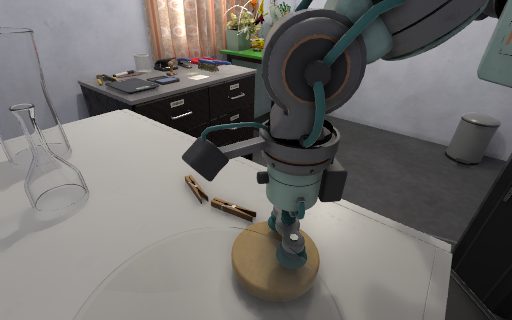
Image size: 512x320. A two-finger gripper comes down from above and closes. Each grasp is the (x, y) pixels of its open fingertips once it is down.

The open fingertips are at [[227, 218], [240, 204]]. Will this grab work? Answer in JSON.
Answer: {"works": true}

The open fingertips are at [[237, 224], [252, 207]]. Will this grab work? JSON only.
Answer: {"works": true}

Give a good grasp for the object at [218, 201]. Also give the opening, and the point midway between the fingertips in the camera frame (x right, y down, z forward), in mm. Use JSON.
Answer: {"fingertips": [[226, 218], [239, 203]], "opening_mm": 35, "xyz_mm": [-34, 75, 386]}

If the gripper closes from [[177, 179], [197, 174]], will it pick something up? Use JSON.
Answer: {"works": false, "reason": "slips"}

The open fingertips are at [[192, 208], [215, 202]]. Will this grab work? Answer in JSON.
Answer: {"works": false, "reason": "slips"}

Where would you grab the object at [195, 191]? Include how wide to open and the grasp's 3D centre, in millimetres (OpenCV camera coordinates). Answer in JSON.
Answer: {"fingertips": [[185, 193], [206, 186]], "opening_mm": 35, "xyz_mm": [-98, 49, 425]}

